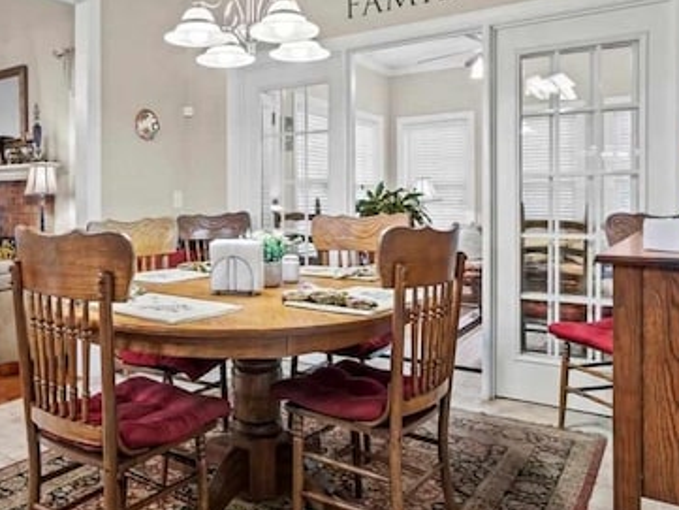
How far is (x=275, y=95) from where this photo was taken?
4.37 metres

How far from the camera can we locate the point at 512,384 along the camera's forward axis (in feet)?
12.1

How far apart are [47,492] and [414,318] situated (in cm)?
156

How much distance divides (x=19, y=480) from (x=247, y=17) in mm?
2044

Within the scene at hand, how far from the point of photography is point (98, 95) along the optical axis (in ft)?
12.5

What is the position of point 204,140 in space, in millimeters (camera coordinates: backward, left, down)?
(-4561, 1026, -868)

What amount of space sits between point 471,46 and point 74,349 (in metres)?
6.20

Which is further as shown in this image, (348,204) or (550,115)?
(348,204)

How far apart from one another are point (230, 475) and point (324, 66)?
2820 millimetres

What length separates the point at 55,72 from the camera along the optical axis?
5.03 meters

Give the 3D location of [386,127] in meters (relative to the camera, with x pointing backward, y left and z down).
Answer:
(-8.37, -0.60, -1.71)

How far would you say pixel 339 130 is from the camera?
4109mm

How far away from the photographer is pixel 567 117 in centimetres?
347

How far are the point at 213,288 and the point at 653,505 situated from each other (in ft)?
5.67

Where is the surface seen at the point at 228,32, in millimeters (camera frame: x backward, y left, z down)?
(-2475, 458, -915)

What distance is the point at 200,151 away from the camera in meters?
4.58

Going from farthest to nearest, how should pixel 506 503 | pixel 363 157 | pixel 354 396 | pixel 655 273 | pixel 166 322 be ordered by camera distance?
pixel 363 157
pixel 506 503
pixel 354 396
pixel 166 322
pixel 655 273

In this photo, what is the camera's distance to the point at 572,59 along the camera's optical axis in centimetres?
343

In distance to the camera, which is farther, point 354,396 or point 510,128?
point 510,128

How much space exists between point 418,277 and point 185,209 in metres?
3.16

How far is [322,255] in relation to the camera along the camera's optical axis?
324 cm

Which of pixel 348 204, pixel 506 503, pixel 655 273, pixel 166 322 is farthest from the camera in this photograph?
pixel 348 204

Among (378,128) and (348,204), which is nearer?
(348,204)
